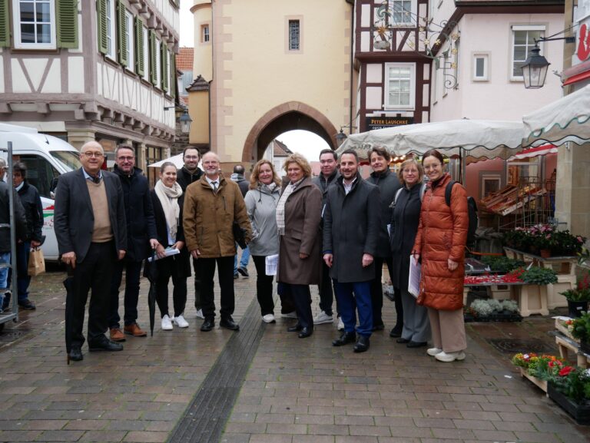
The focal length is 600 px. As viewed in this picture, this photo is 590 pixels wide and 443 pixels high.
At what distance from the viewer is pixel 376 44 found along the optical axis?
46.2ft

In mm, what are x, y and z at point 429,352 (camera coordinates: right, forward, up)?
(1246, 5500, -1214)

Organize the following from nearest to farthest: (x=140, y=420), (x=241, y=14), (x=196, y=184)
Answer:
(x=140, y=420) < (x=196, y=184) < (x=241, y=14)

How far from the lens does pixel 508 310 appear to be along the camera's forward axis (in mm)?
6836

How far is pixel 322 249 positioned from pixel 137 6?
1546cm

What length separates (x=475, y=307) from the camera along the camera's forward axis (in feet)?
22.4

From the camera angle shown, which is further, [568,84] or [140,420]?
[568,84]

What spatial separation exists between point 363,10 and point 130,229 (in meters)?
17.9

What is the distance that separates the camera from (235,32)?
957 inches

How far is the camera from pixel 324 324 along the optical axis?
676cm

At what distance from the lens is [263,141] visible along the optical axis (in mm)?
29766

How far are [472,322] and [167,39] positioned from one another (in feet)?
65.5

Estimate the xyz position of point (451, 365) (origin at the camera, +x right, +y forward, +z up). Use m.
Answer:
(1.38, 5.24, -1.27)

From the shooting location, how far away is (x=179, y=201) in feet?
21.2

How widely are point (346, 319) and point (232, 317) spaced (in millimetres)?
1661

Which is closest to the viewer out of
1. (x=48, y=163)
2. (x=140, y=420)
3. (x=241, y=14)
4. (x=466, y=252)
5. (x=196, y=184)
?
(x=140, y=420)

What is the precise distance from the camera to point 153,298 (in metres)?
6.05

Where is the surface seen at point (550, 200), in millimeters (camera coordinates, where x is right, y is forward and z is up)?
(4815, 11219, 405)

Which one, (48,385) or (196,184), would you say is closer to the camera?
(48,385)

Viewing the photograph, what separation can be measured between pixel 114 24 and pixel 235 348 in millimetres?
13437

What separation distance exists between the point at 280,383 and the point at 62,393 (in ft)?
5.47

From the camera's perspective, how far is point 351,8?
24.2 meters

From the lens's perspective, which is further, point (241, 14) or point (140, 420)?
point (241, 14)
